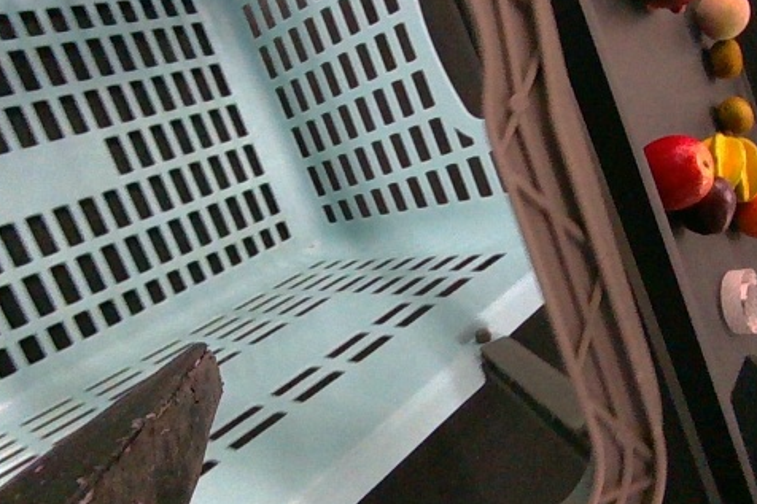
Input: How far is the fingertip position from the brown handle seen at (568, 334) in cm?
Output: 2.1 centimetres.
